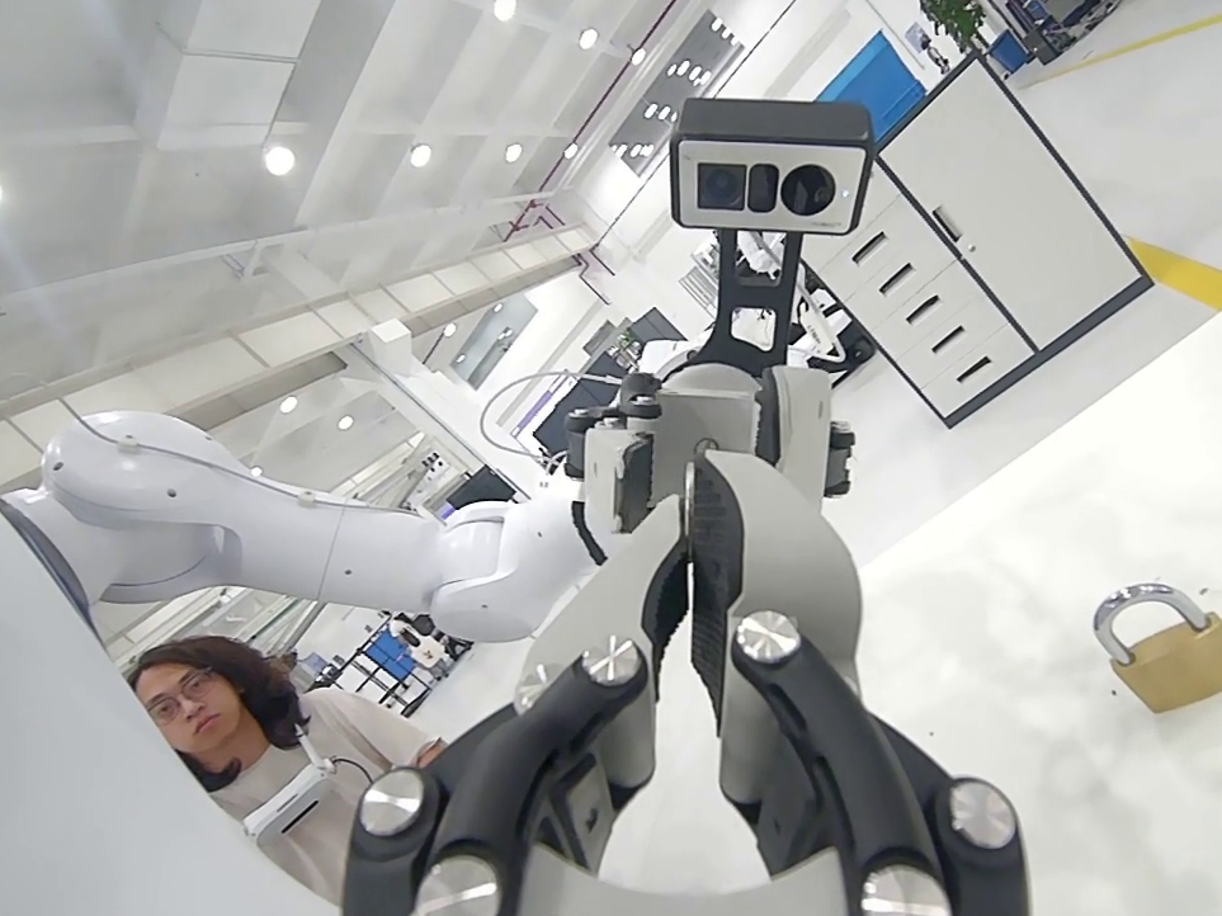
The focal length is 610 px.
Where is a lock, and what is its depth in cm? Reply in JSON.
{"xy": [1184, 662], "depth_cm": 23.3}
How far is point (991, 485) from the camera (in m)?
0.470
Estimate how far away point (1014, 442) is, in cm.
166.5
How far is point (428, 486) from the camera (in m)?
5.479
